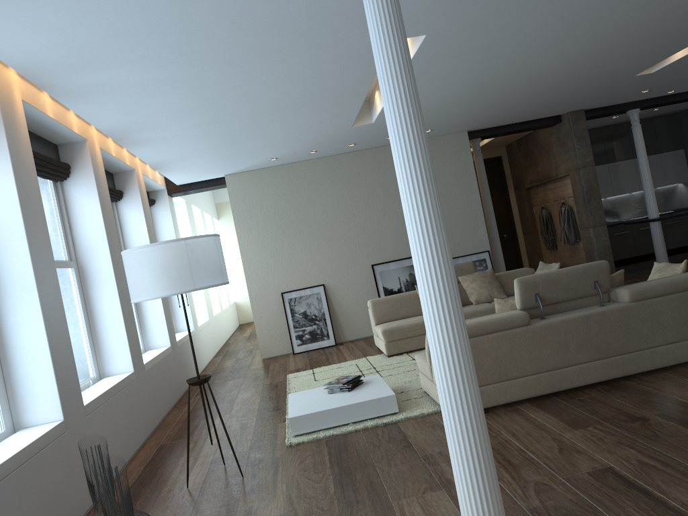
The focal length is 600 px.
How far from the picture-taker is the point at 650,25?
578cm

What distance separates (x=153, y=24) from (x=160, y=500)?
10.2 feet

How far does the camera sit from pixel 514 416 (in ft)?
14.3

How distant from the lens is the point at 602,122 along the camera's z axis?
12.2 meters

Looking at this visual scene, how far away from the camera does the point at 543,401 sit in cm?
456

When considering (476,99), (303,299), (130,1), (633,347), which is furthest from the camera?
(303,299)

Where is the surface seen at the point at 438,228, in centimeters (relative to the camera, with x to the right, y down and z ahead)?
(40, -13, 255)

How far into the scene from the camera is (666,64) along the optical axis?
25.6 feet

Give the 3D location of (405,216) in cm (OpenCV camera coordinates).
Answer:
(27, -18, 260)

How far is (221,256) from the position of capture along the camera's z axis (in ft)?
14.0

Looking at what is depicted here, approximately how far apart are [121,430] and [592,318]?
401 centimetres

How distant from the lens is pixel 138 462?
5.10 metres

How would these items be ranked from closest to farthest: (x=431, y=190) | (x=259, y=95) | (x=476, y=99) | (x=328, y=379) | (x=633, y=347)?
(x=431, y=190) → (x=633, y=347) → (x=259, y=95) → (x=328, y=379) → (x=476, y=99)

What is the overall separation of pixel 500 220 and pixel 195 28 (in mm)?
10177

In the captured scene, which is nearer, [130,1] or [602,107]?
[130,1]

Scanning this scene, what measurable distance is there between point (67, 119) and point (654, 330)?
17.4 feet

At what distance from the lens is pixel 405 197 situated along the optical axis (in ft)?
8.44

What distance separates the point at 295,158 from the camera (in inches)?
365

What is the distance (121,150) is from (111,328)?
2407 mm

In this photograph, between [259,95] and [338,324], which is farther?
[338,324]

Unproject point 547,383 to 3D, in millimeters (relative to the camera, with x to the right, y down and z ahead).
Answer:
(1556, 964, 4560)

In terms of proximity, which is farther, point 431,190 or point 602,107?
point 602,107

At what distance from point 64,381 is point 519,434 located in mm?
3146
